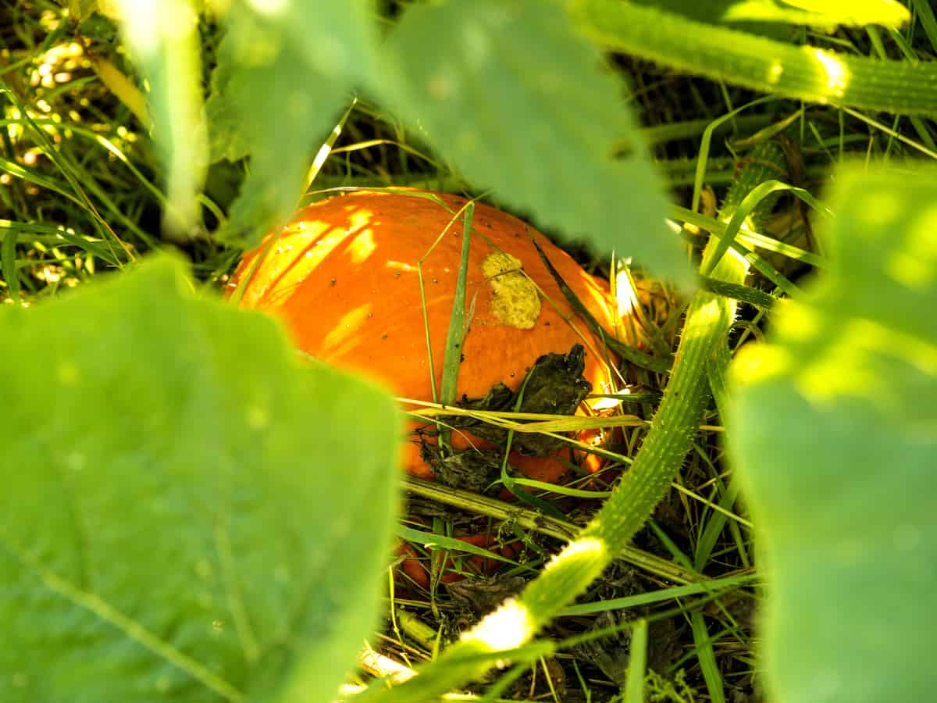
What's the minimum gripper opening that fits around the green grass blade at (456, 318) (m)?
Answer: 0.007m
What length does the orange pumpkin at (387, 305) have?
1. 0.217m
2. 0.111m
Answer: 1
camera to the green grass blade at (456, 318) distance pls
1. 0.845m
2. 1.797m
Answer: 1
